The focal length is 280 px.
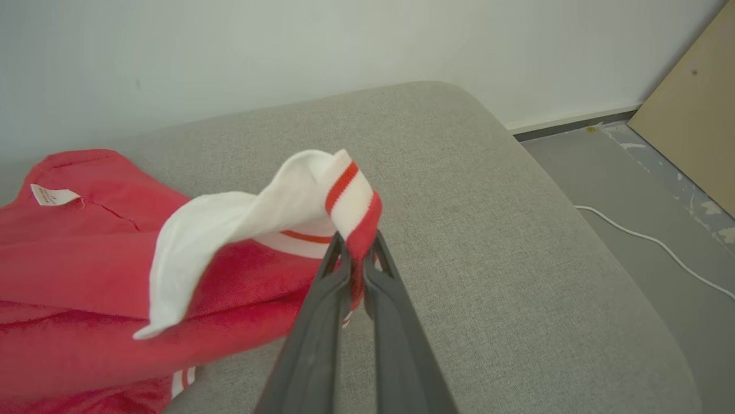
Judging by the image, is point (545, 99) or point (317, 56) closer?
point (317, 56)

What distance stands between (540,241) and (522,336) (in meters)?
0.10

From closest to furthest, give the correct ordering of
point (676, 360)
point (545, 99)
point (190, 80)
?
point (676, 360), point (190, 80), point (545, 99)

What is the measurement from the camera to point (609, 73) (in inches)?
28.19

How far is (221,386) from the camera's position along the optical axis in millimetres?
200

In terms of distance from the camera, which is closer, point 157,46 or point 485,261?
point 485,261

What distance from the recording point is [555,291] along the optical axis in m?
0.25

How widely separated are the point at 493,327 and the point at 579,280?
0.10m

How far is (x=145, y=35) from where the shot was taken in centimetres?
40.0

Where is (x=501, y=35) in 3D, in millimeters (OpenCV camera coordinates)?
(267, -391, 559)

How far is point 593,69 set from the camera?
27.30 inches

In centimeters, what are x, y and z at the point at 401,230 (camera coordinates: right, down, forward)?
(3.1, 0.1, 26.8)

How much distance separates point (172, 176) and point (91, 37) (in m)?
0.30

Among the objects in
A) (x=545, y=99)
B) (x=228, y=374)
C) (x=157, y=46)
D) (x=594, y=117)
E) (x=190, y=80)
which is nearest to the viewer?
(x=228, y=374)

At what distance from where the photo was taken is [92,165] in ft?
0.98

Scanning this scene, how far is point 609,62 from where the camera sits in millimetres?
689

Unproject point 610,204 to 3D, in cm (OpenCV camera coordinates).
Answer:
(63.3, -6.4, 72.2)

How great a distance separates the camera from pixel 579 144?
33.64 inches

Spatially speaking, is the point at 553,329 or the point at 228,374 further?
the point at 553,329

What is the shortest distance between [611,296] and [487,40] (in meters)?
0.54

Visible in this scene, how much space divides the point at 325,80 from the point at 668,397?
618 mm

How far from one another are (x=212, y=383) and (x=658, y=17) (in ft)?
3.59

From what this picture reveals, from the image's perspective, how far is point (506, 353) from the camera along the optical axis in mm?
218
